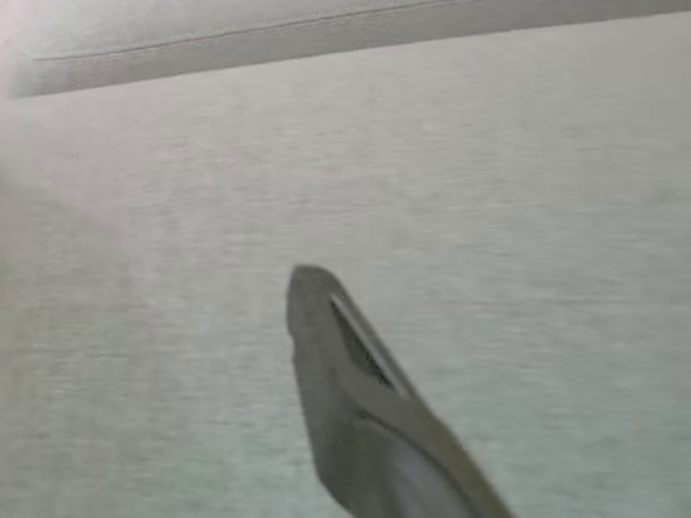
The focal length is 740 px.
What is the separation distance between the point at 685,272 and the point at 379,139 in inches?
4.24

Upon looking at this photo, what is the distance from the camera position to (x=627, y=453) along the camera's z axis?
178 mm

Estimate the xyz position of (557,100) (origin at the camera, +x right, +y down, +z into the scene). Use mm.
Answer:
(75, -59, 301)

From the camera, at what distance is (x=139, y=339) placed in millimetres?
202

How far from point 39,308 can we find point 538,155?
0.560 ft

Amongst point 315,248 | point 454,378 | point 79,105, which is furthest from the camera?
point 79,105

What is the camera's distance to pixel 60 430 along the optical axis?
0.586ft

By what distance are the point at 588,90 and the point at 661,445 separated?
166 mm

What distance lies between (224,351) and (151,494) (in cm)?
4.5

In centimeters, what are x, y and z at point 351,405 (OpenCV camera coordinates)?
(0.0, 1.6, 8.6)

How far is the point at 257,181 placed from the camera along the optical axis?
26.2 centimetres

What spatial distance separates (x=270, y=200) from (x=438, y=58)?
142mm

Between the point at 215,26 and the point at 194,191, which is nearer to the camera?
the point at 194,191

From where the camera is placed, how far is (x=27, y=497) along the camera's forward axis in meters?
0.164

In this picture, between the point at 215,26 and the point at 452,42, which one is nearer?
the point at 452,42

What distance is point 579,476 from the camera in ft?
0.570

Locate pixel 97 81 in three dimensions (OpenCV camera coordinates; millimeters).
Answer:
(-177, -131, 511)

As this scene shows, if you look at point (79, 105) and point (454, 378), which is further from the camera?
point (79, 105)

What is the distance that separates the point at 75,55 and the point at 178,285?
35.9 centimetres

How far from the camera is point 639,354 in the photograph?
0.199 meters

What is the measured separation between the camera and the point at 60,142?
303 mm

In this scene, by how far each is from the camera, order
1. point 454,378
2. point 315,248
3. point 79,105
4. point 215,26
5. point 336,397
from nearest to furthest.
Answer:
1. point 336,397
2. point 454,378
3. point 315,248
4. point 79,105
5. point 215,26

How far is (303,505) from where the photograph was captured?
0.166 m
